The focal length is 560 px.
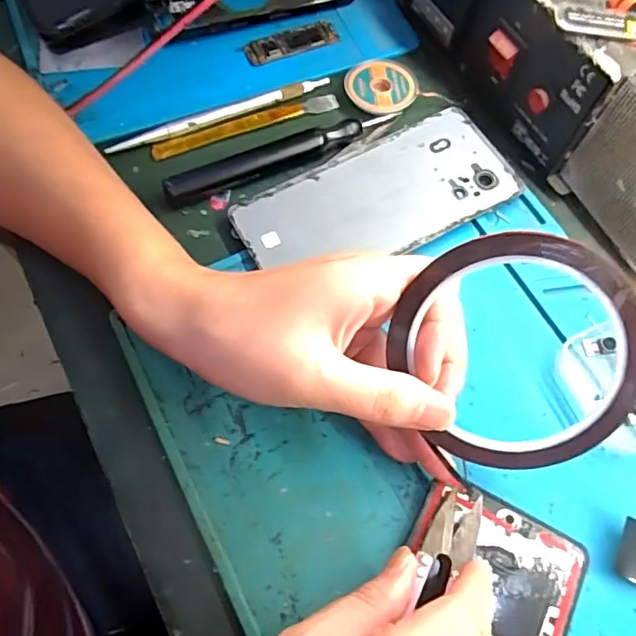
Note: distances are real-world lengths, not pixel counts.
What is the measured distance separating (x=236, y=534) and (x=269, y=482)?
2.8cm

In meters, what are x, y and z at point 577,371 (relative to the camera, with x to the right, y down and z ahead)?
(0.136, 0.028, 0.295)

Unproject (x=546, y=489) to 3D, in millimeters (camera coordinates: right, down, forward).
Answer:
(110, 83, 272)

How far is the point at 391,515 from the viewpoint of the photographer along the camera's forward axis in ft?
0.87

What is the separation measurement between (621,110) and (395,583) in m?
0.25

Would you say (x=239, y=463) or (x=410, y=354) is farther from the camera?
(x=239, y=463)

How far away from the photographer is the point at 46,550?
1.406ft

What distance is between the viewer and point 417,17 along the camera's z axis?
0.37 m

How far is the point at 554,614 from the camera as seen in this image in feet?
0.80

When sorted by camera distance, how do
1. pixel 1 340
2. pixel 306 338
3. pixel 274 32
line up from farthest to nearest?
1. pixel 1 340
2. pixel 274 32
3. pixel 306 338

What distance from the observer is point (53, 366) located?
1.06m

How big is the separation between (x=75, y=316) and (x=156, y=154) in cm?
11.4

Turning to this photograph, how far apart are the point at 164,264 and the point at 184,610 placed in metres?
0.15

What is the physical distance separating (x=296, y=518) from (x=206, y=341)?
97mm

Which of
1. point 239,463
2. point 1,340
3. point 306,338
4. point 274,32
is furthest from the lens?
point 1,340

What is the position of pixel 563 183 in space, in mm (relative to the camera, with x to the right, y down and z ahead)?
(144, -79, 330)

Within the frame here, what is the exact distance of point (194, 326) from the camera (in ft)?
0.75

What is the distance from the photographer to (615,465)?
277 mm

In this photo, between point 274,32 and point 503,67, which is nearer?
point 503,67

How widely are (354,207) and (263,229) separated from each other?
54mm

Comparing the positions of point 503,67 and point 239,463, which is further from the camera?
point 503,67

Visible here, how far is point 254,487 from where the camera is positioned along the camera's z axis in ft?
0.88

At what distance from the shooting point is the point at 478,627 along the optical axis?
0.20m
